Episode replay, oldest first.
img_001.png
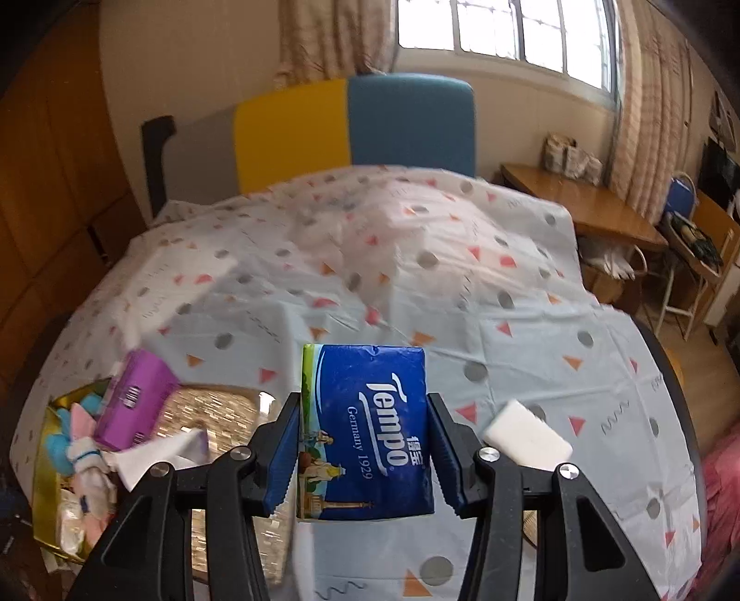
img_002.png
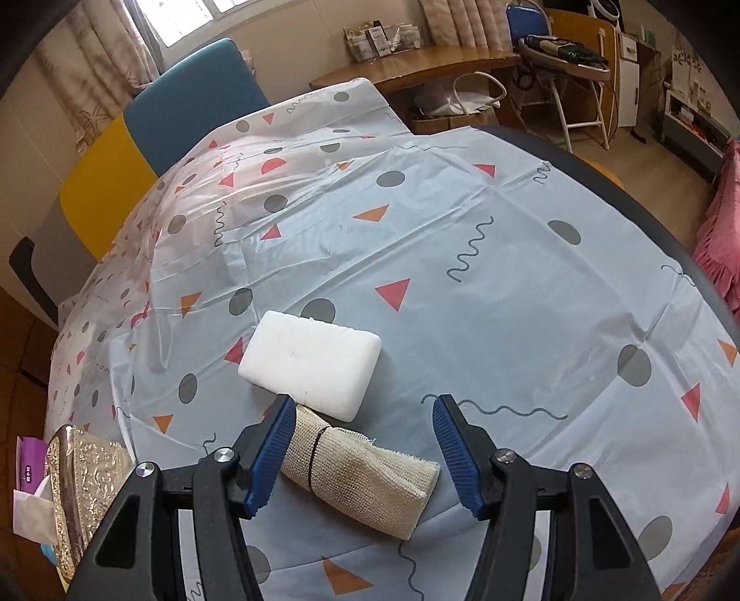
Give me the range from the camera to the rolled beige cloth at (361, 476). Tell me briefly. Its depth is about 12.5cm.
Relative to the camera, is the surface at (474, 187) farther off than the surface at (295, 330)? yes
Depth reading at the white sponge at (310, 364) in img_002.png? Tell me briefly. I'd estimate 17.9cm.
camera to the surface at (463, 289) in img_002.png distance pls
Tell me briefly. The camera is 19.1cm from the surface at (463, 289) in img_002.png.
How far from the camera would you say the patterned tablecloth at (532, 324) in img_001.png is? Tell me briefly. Approximately 36.6cm.
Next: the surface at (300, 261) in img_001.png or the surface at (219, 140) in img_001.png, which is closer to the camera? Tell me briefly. Pretty sure it's the surface at (300, 261) in img_001.png.
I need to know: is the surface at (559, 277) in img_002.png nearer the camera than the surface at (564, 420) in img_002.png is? no
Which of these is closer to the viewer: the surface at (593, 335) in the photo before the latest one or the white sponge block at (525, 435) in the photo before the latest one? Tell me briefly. The white sponge block at (525, 435) in the photo before the latest one, it seems.
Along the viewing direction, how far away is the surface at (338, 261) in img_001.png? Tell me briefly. 52.1cm or so.
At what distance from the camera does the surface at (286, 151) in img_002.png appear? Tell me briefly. It's roughly 35.8cm from the lens.
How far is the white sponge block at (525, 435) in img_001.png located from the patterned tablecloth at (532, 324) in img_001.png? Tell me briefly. It comes to 18.5cm.
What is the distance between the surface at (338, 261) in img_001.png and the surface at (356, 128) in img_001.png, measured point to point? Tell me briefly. roughly 47.9cm
